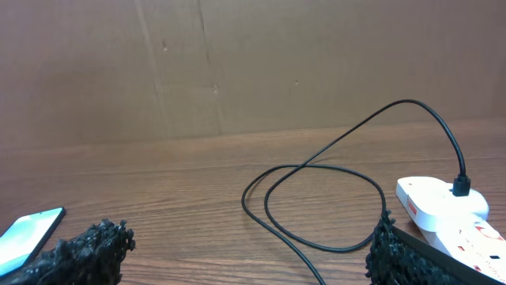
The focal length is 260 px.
Tell me which way, left or right, the TCP should go for the connector at pixel column 462, row 180.
A: right
B: left
Answer:
A
How far must the end effector move forward until its tips are level with the connector at pixel column 462, row 180?
A: 279 millimetres
B: 155 millimetres
C: 501 millimetres
D: 86 millimetres
Answer:
B
